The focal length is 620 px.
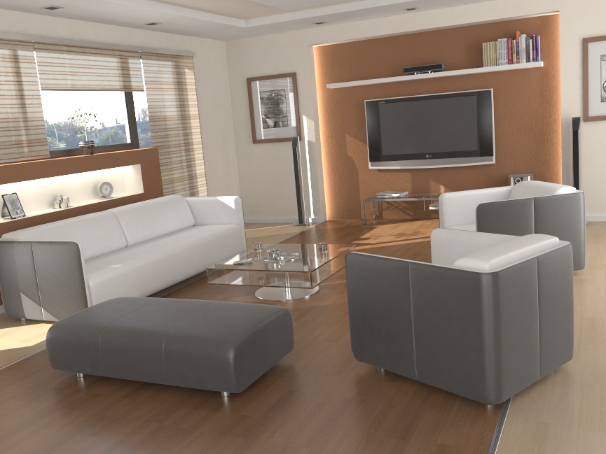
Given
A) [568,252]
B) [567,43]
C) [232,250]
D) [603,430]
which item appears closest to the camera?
[603,430]

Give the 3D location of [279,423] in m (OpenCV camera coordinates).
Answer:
(-0.11, 0.91, 2.88)

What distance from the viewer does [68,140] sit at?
248 inches

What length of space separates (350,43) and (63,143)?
12.4ft

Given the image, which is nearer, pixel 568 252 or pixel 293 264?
pixel 568 252

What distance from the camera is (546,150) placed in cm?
718

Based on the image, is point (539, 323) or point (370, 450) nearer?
point (370, 450)

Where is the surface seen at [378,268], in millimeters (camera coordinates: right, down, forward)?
(384, 210, 3148)

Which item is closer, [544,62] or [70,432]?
[70,432]

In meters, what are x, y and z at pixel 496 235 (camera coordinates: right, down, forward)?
(1.07, 0.05, 3.42)

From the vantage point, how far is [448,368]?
2.90 metres

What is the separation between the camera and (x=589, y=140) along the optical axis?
6734mm

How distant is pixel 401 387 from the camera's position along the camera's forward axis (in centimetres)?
314

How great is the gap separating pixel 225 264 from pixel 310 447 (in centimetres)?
245

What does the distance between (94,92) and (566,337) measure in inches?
212

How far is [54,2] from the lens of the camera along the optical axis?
5227 millimetres

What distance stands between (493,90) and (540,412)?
529cm

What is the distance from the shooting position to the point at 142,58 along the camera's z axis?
272 inches

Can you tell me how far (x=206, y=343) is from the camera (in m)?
3.13

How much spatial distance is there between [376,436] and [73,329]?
1848 mm

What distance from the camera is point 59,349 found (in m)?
3.55

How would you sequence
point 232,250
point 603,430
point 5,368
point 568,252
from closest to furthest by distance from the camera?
point 603,430
point 568,252
point 5,368
point 232,250

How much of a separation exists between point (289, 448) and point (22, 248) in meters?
2.94
